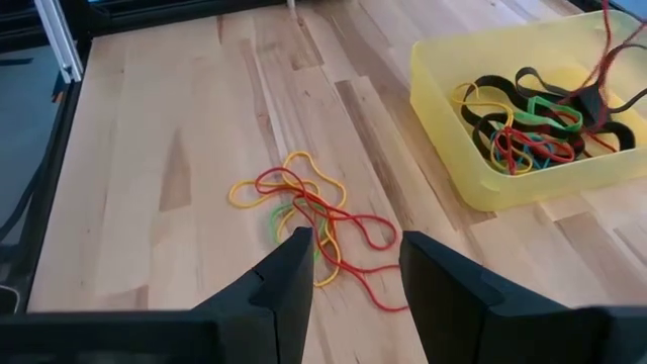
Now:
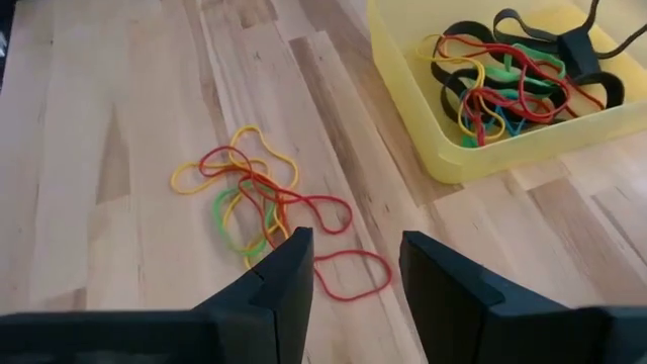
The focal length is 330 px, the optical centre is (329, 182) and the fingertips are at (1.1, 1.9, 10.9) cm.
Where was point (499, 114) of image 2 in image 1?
[527, 153]
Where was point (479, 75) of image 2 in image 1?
[508, 118]
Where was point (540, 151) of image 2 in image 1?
[565, 185]
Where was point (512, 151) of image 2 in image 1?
[541, 182]
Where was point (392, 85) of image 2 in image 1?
[431, 123]
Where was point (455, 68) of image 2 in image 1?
[486, 112]
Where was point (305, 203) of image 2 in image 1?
[353, 221]
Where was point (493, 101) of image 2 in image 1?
[521, 141]
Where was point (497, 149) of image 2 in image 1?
[528, 179]
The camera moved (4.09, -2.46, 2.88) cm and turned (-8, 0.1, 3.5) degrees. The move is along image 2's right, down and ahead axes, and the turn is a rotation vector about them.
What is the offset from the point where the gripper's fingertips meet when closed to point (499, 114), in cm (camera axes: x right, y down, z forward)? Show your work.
Match in image 1: (527, 153)
Lens distortion: small
Corrected for the turn = (527, 153) rotated by (8, -0.1, -3.5) degrees = (528, 93)
Disparity in x = 528 - 499 = 29 px
Pixels from centre = 528 - 329 = 199 px
Depth = (focal length * move right - pixels from centre * move ahead) / disparity = (330 * 4.09 - 199 * 2.88) / 29 = (1349.7 - 573.12) / 29 = 776.58 / 29 = 26.8 cm
Right of the camera ~ 14.0 cm
Down from the camera ~ -5.6 cm
From the fingertips = (right, down, depth) - fingertips = (14.0, -5.6, 26.8) - (1.1, 1.9, 10.9) = (12.9, -7.5, 15.9) cm
Is that point where the fingertips would close? no
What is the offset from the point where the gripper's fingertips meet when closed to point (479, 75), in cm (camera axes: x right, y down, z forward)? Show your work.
Match in image 1: (508, 118)
Lens distortion: small
Corrected for the turn = (508, 118) rotated by (8, -0.1, -3.5) degrees = (509, 57)
Disparity in x = 509 - 479 = 30 px
Pixels from centre = 509 - 329 = 180 px
Depth = (focal length * move right - pixels from centre * move ahead) / disparity = (330 * 4.09 - 180 * 2.88) / 30 = (1349.7 - 518.4) / 30 = 831.3 / 30 = 27.7 cm
Right of the camera ~ 12.7 cm
Down from the camera ~ -9.1 cm
From the fingertips = (right, down, depth) - fingertips = (12.7, -9.1, 27.7) - (1.1, 1.9, 10.9) = (11.6, -11.0, 16.8) cm
Is that point where the fingertips would close? no
